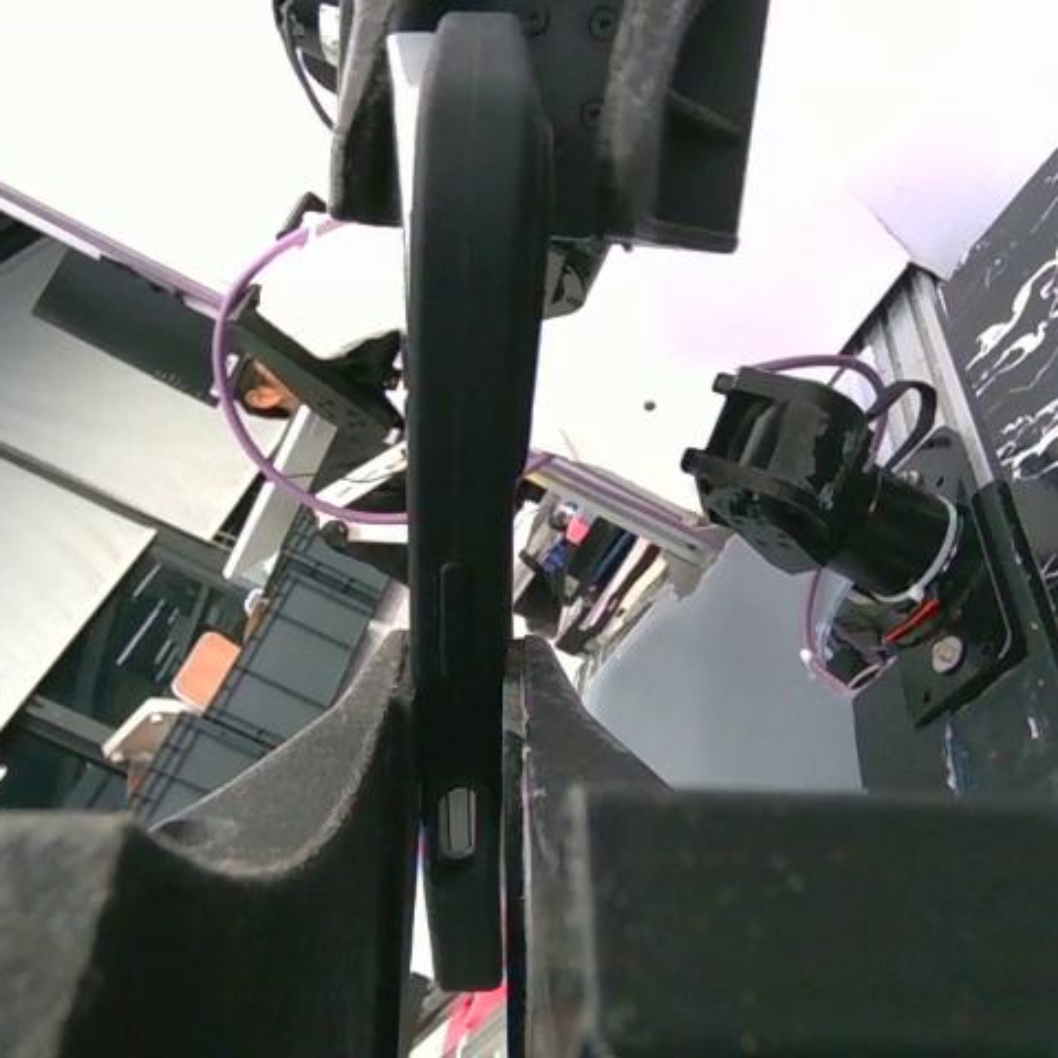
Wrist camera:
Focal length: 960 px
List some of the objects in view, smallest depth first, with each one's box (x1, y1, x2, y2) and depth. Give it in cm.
orange box: [172, 630, 240, 710]; 263.2 cm
gray plastic crate: [209, 569, 373, 745]; 271.4 cm

